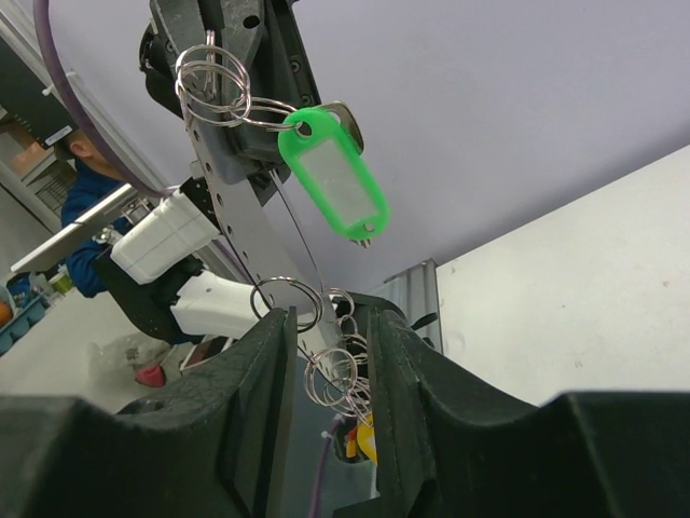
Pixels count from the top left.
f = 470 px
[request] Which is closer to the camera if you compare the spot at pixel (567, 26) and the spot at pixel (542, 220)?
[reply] The nearer one is the spot at pixel (567, 26).
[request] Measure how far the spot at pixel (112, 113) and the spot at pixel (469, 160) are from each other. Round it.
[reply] They're about 0.53 m apart.
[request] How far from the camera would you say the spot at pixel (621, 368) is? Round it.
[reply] Approximately 0.42 m.
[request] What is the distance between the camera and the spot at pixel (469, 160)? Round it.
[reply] Depth: 0.66 m.
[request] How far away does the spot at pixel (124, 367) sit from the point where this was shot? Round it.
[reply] I'd say 2.55 m.
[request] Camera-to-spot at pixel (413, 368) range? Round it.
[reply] 0.09 m from the camera.
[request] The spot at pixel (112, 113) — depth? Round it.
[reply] Estimated at 0.68 m.
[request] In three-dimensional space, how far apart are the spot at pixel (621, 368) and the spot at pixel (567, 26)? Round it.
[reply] It's about 0.41 m.
